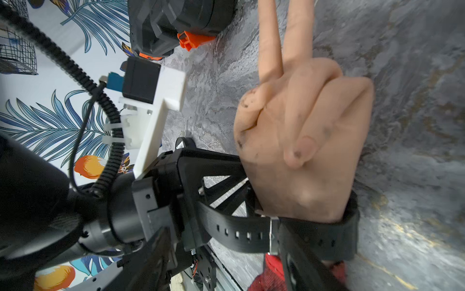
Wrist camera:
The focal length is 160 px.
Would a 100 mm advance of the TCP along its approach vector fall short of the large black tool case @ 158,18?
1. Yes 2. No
1
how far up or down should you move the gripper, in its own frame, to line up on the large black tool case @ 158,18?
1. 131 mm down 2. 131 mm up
2
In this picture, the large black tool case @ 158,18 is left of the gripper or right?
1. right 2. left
2
